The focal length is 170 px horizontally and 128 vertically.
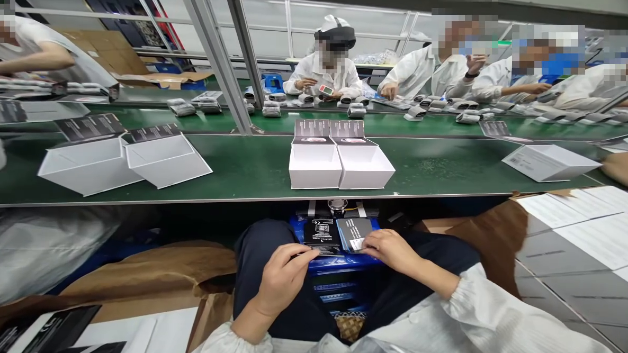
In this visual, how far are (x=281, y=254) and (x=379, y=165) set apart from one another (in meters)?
0.296

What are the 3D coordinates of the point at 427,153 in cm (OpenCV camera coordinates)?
(108.2, -29.2, 148.7)

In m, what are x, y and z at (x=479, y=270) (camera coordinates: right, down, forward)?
(0.376, 0.283, 0.351)

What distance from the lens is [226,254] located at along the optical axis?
53.6 centimetres

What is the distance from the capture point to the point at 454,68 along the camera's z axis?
100.6 centimetres

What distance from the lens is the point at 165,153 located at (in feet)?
1.389

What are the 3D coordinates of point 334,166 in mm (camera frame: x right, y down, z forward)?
(46, -30, 367)

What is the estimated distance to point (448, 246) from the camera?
0.423 m

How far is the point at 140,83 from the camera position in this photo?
2338 millimetres

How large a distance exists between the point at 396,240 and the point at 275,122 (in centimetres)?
78.2

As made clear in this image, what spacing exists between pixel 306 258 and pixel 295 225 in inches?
11.31

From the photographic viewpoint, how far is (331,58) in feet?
3.516

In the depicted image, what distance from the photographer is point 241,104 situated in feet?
1.688

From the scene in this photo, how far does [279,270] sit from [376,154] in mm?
363

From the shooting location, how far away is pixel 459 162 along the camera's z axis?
1.689 ft

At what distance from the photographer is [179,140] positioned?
1.439 feet

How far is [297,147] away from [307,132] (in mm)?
158
